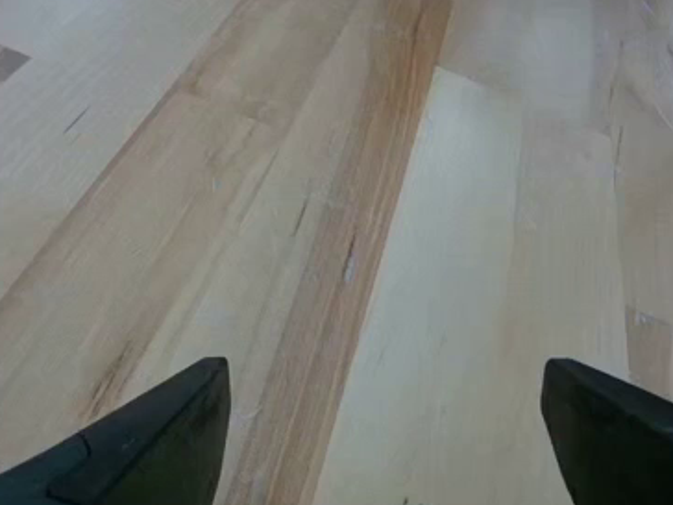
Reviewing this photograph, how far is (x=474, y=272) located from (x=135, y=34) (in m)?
0.159

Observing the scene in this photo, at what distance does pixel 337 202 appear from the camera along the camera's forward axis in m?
0.212

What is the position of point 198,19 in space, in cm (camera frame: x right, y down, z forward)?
(-5.8, -9.7, 25.4)

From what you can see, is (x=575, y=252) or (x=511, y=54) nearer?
(x=575, y=252)

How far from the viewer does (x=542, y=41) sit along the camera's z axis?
333mm

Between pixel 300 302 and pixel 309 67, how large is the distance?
0.388 ft

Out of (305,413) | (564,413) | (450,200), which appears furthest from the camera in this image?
(450,200)

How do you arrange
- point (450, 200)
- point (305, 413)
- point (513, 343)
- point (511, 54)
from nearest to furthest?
1. point (305, 413)
2. point (513, 343)
3. point (450, 200)
4. point (511, 54)

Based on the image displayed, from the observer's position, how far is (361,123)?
0.243 m

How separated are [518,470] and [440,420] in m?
0.026

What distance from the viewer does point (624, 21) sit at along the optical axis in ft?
1.253

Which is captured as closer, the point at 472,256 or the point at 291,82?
the point at 472,256

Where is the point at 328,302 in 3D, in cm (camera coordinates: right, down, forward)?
(-0.3, 1.6, 18.6)

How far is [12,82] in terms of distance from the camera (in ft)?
0.665

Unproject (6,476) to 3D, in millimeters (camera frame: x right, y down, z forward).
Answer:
(-36, 24, 63)

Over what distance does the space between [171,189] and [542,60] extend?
8.70 inches

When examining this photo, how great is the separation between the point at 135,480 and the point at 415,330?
132 mm

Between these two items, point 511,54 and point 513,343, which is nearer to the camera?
point 513,343

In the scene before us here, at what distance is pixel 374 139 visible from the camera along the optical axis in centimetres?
23.9

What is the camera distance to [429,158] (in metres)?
0.243

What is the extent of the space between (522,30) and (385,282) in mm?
209

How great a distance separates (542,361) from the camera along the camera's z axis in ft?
0.642

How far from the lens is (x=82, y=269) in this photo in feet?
0.551
